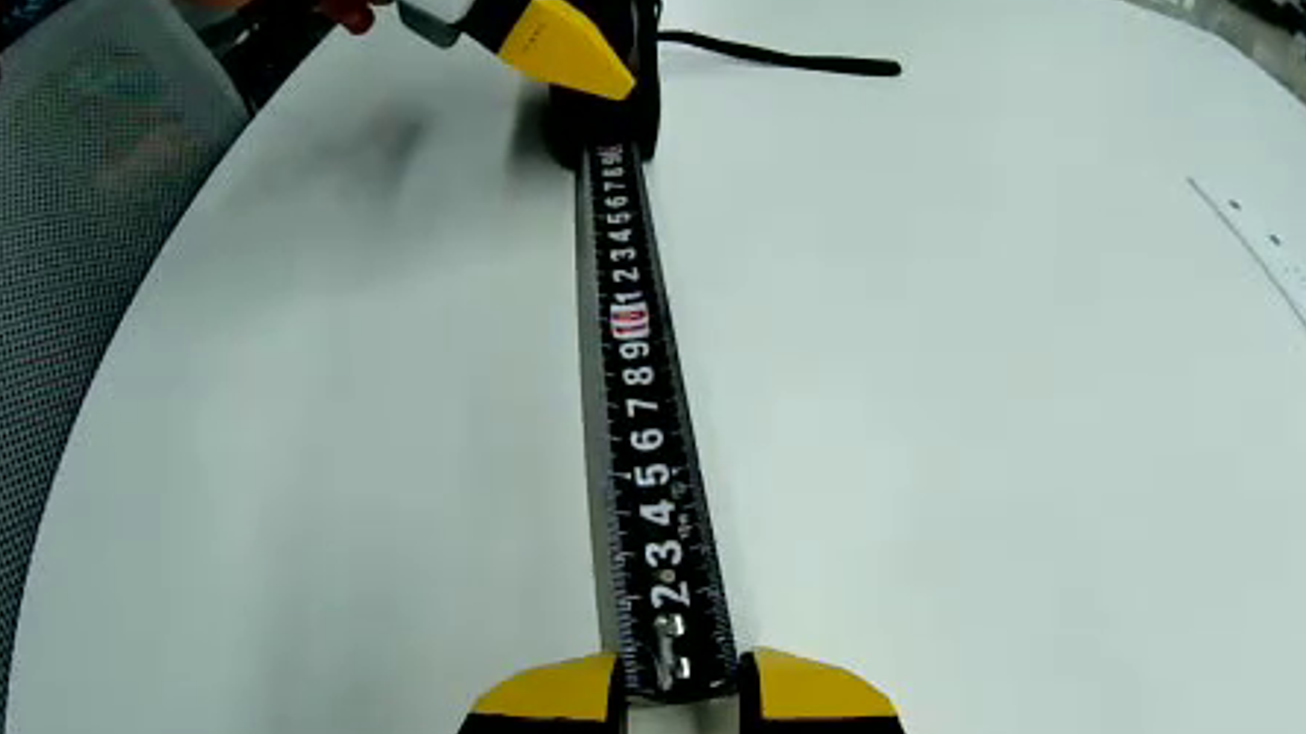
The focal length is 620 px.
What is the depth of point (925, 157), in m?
0.261
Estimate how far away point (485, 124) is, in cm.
27.9
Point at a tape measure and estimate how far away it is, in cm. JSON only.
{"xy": [673, 641], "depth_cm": 11.2}
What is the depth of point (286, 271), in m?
0.213
